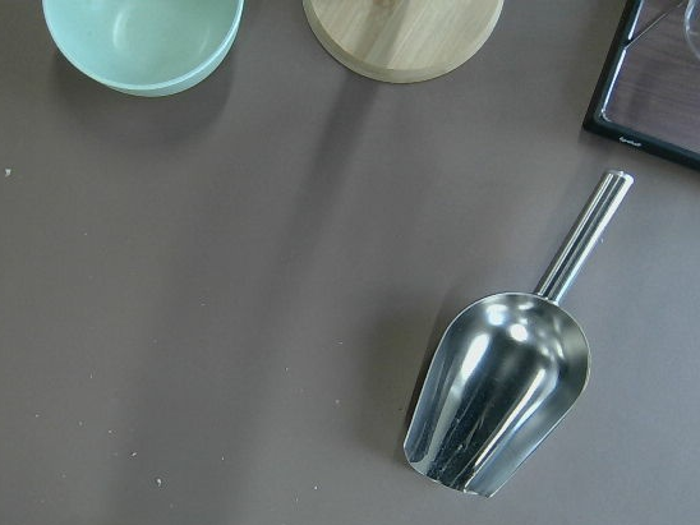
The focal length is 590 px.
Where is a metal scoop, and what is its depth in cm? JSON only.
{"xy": [509, 371], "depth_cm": 41.0}
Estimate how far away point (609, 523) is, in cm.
42.0
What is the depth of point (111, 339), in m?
0.436
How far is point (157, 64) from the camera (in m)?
0.438
